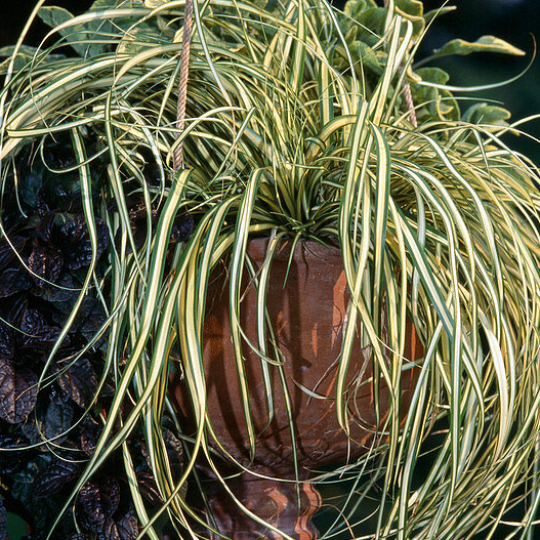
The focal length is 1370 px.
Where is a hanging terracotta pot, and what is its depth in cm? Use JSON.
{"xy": [307, 377], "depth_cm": 90.0}
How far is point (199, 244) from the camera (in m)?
0.896
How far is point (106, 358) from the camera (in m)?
0.893
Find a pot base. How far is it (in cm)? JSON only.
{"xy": [250, 534], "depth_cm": 93.8}
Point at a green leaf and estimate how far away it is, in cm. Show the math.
Location: (478, 46)
Opposite edges: (431, 54), (523, 50)
Apparent size = sqrt((523 - 431)**2 + (54 - 50)**2) = 92 px
Actual size ~ 7.0 cm
Distance = focal length * actual size / apparent size = 1370 * 7.0 / 92 = 104.2 cm
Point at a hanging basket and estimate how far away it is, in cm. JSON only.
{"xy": [307, 193], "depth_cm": 95.3}
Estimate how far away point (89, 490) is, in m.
0.900
